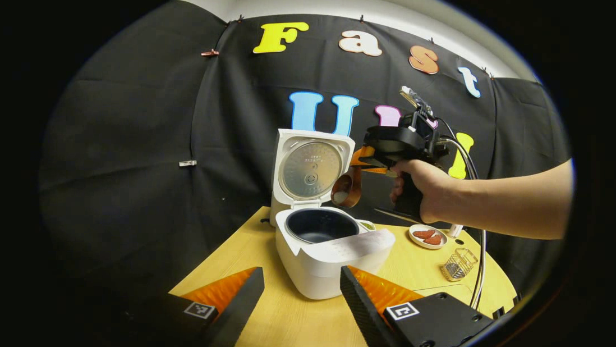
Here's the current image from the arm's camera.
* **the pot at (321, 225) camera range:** 57 centimetres
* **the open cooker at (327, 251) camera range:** 31 centimetres
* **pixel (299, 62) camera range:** 73 centimetres
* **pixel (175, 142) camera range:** 67 centimetres
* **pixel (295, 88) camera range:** 76 centimetres
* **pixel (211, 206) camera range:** 86 centimetres
